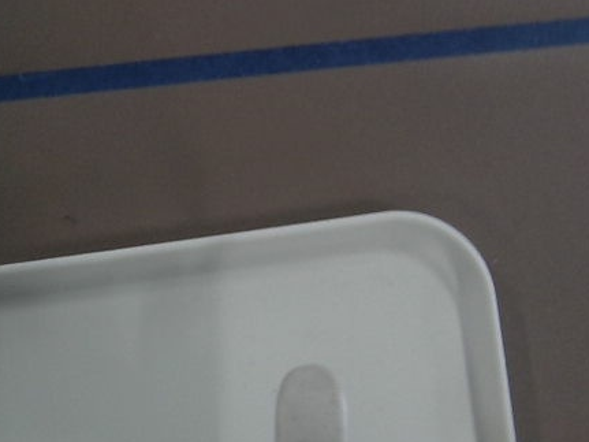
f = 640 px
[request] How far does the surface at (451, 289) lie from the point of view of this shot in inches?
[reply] 9.0 inches
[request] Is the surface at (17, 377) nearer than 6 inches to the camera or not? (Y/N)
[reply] N
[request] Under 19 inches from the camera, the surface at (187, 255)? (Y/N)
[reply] Y
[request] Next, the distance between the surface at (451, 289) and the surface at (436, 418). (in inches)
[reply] 1.8 inches
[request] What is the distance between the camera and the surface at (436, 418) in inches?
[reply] 8.7 inches
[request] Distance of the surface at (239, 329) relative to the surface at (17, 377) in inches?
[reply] 3.2 inches
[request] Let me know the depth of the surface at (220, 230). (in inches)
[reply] 9.1 inches
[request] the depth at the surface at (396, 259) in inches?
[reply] 9.0 inches
